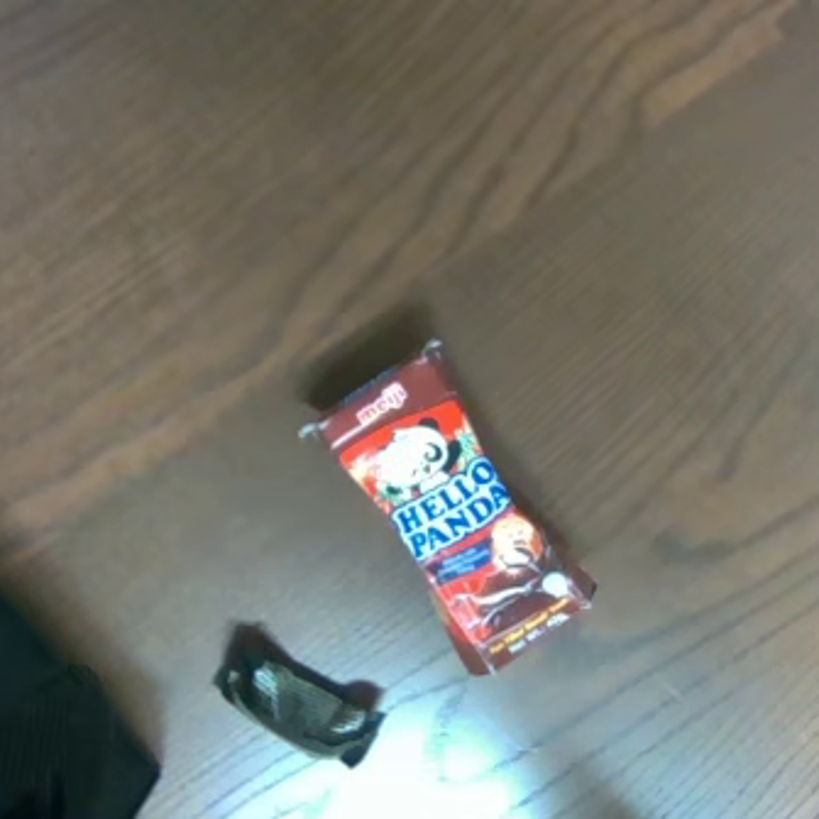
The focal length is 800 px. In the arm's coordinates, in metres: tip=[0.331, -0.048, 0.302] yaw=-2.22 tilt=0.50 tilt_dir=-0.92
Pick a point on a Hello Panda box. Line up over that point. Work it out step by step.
Hello Panda box: at (512, 587)
Spot straight below the gripper: (409, 546)
Error right in the image ~ 0.046 m
Error up in the image ~ -0.019 m
Image right, in the arm's axes = (cos(yaw), sin(yaw)) = (cos(-2.22), sin(-2.22)) = (-0.605, -0.797)
Image up, in the arm's axes = (-sin(yaw), cos(yaw)) = (0.797, -0.605)
Move = error right * image right + error up * image up = 0.046 * (-0.605, -0.797) + (-0.019) * (0.797, -0.605) = (-0.043, -0.025) m
Goal = tip + move = (0.331, -0.048) + (-0.043, -0.025) = (0.288, -0.073) m
Length of the move = sqrt((-0.043)**2 + (-0.025)**2) = 0.050 m
Lined up before moving (within 0.02 m)? 0.050 >= 0.02, so no
